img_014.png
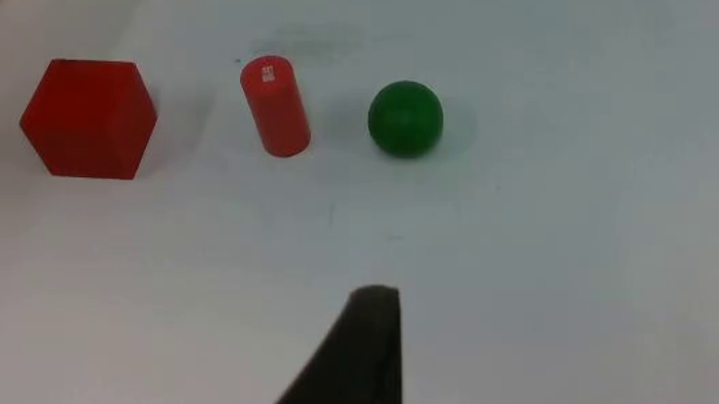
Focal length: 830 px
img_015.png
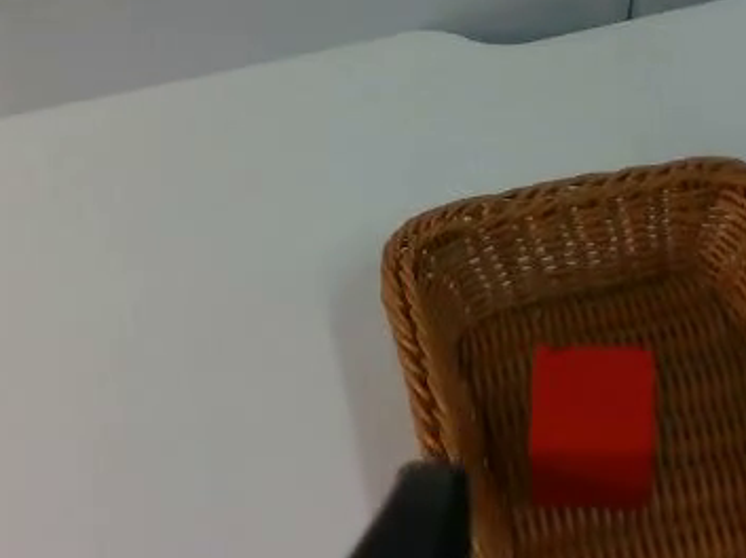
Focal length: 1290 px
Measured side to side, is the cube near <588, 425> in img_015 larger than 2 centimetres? yes
